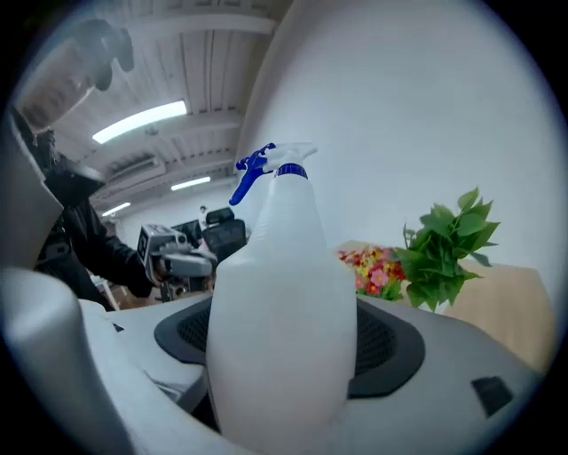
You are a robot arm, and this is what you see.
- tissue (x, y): No tissue visible.
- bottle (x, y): column 285, row 292
